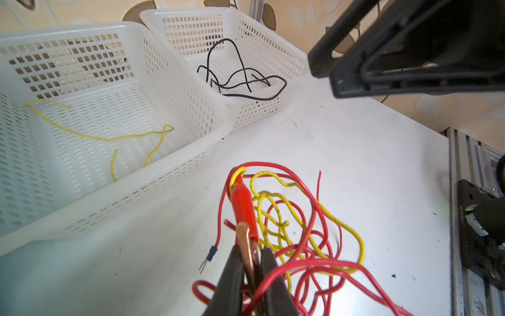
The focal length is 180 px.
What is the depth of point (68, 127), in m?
0.31
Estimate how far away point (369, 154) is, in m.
0.39
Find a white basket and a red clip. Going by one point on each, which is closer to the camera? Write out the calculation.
White basket: at (104, 68), depth ≈ 35.9 cm
Red clip: at (241, 199), depth ≈ 9.5 cm
Compare the depths: 9.5 < 35.9
Answer: red clip
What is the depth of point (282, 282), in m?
0.07
